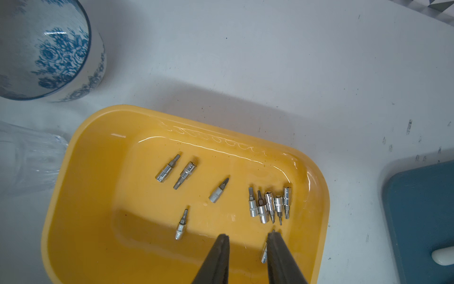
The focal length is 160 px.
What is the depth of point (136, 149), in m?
0.207
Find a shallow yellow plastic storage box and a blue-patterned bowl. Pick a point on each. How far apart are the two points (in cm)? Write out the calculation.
Shallow yellow plastic storage box: pixel (114, 214), depth: about 20.0 cm
Blue-patterned bowl: pixel (52, 51), depth: about 19.7 cm
Difference across the image: about 20.3 cm
Depth difference = 20.0 - 19.7 = 0.3 cm
Total distance = sqrt(difference across the image^2 + depth difference^2) = sqrt(20.3^2 + 0.3^2) = 20.3 cm
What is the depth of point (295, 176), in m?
0.207
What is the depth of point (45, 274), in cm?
19.4
